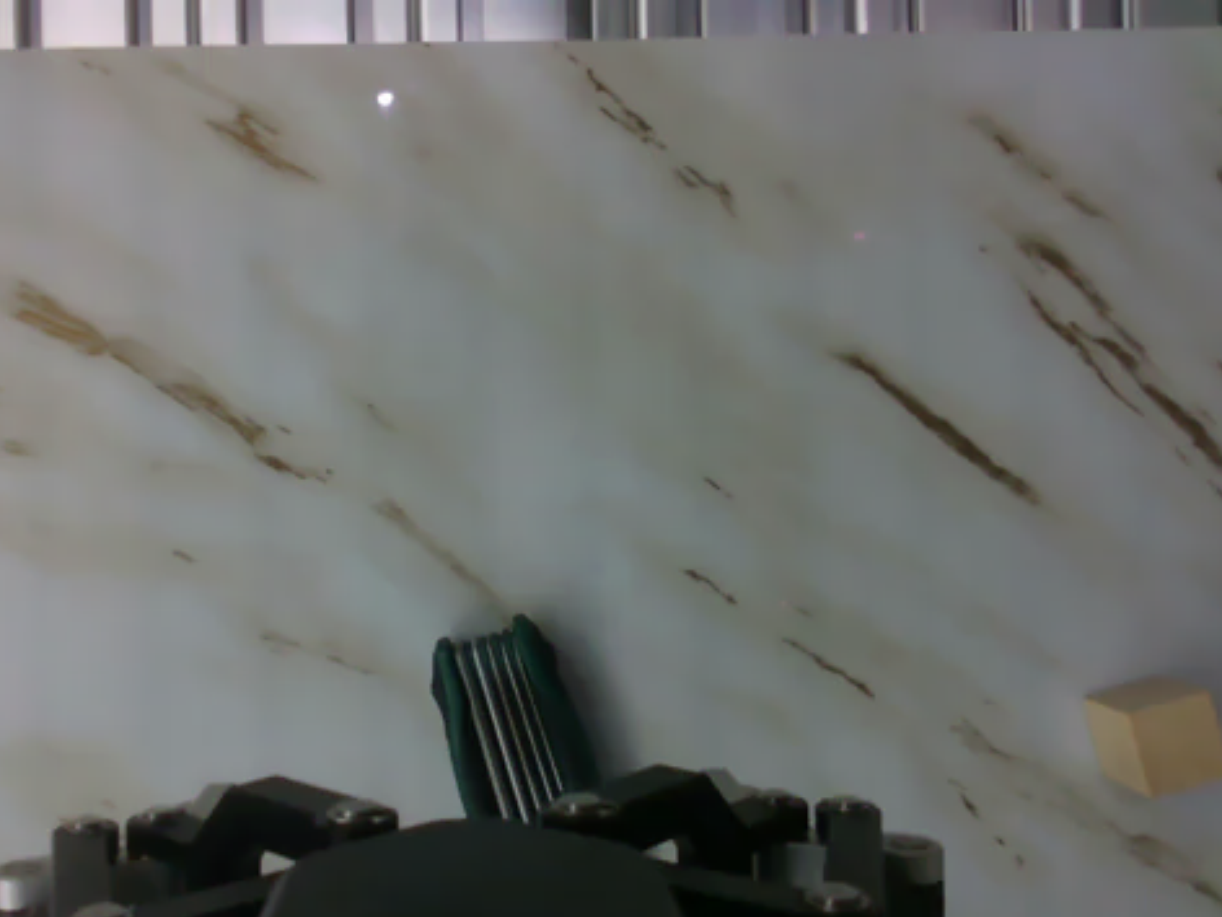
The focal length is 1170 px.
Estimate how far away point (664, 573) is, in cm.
42.4
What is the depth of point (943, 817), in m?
0.426
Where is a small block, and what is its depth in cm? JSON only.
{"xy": [1150, 716], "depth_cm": 39.9}
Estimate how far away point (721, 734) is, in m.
0.425
